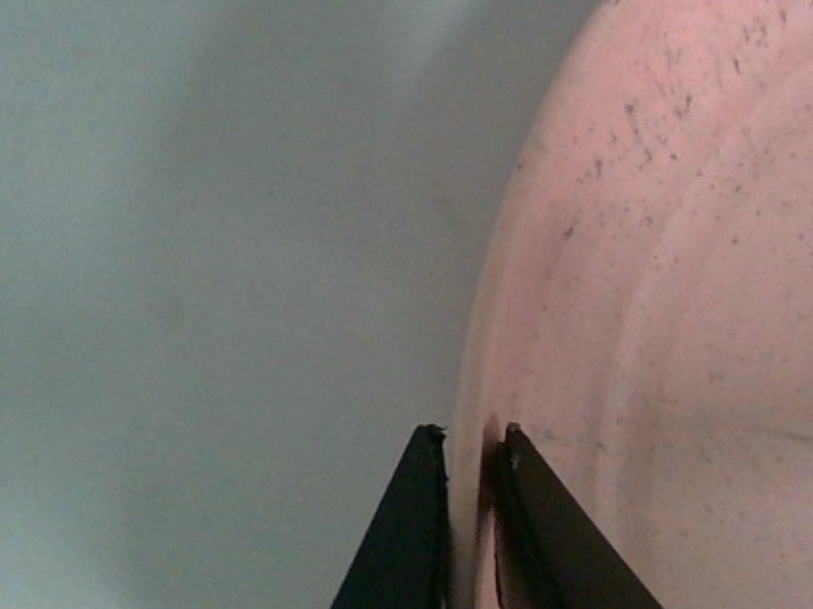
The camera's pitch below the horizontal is 81°.
